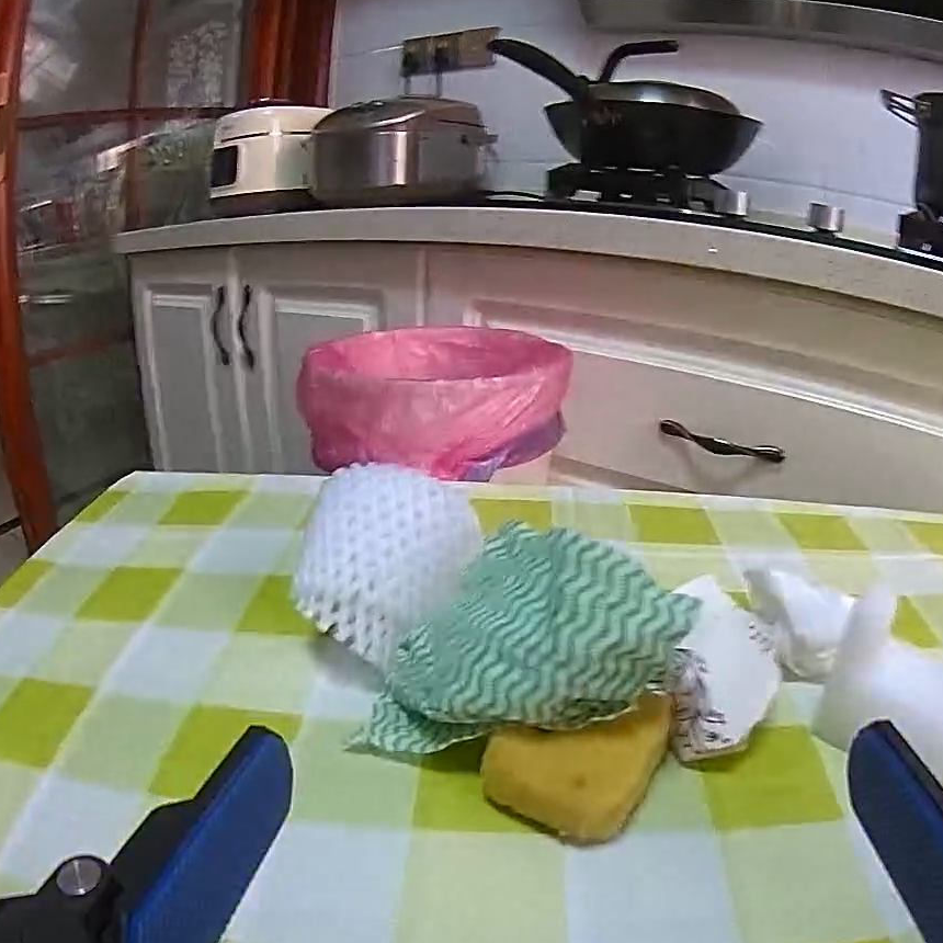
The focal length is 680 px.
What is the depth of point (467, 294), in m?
0.724
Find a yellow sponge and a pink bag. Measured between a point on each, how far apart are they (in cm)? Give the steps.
Yellow sponge: at (576, 783), depth ≈ 22.1 cm
Pink bag: at (454, 402), depth ≈ 50.2 cm
Gap in the image plane ≈ 20.9 cm
Depth gap = 50.2 − 22.1 = 28.1 cm
Total distance = √(gap in the image plane² + depth gap²) = √(20.9² + 28.1²) = 35.0 cm
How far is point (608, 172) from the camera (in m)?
0.799
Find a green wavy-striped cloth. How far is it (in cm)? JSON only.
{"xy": [558, 631], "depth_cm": 22.7}
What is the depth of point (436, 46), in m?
1.152
